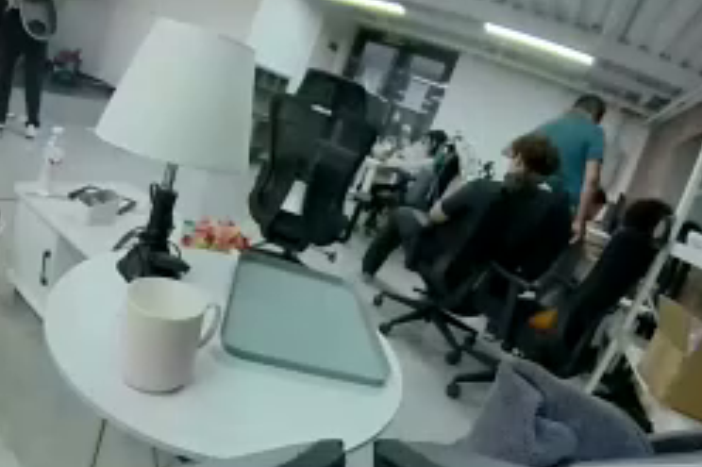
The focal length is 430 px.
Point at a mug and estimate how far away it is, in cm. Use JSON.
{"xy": [162, 338], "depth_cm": 37.9}
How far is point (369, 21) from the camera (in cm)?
516.3
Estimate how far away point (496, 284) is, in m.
1.978
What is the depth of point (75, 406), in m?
1.031
